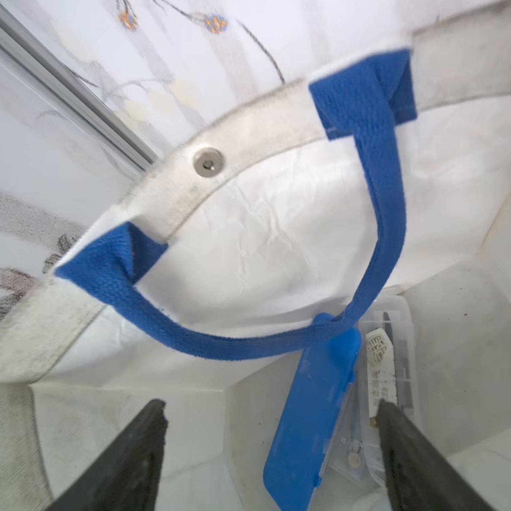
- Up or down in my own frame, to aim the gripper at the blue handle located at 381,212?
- Up
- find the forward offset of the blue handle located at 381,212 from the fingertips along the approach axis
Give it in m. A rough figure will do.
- 0.08 m
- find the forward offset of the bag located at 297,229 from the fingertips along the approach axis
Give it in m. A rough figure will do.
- 0.12 m
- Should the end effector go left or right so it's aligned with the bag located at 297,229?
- Right
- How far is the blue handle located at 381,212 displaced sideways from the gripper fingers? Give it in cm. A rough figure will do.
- 6 cm to the right
